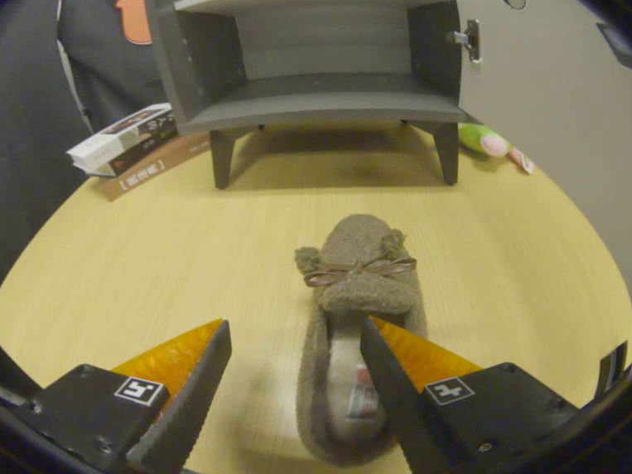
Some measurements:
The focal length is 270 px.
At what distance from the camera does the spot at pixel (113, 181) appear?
38 cm.
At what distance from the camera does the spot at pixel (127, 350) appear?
18 cm.
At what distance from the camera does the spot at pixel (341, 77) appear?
40 cm.
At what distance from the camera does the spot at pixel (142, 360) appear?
9 cm.
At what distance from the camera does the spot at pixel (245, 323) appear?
21 cm.
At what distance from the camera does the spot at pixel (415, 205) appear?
33 cm.
